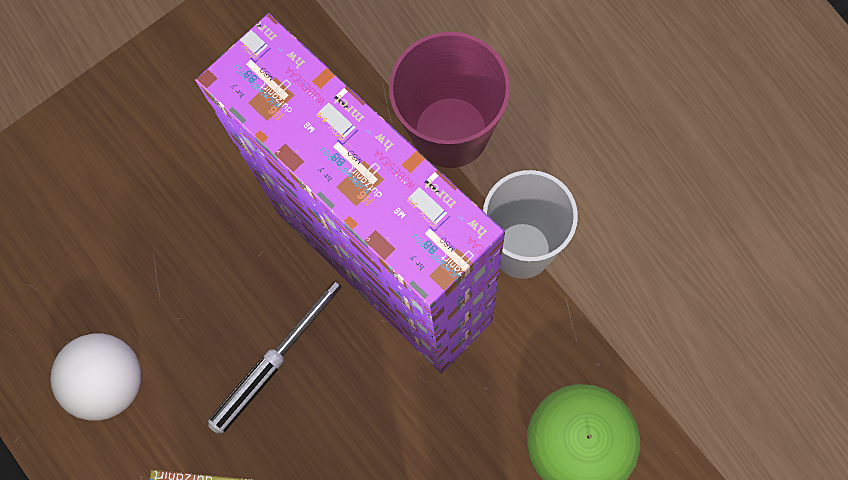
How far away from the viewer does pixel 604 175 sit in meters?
0.867

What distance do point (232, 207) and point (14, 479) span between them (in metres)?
0.821

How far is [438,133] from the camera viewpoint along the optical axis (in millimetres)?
877

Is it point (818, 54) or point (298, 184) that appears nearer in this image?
point (298, 184)

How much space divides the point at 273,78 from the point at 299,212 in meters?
0.142

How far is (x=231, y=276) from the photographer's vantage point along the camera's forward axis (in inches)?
33.73

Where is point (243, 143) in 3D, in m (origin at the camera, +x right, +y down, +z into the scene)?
(-0.114, -0.061, 0.659)

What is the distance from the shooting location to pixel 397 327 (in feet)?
2.674

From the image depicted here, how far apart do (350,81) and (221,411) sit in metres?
0.297

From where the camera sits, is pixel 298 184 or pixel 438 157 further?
pixel 438 157

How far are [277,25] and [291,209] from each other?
0.175 m

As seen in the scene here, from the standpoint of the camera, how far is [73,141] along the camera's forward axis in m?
0.892

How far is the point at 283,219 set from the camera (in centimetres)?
86.7

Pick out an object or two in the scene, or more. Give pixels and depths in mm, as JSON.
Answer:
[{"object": "cup", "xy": [449, 96], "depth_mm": 882}]

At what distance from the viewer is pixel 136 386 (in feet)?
2.629

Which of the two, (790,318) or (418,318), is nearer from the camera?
(418,318)

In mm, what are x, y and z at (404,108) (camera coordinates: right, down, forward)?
(-15, -104, 831)

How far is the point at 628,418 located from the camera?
755mm
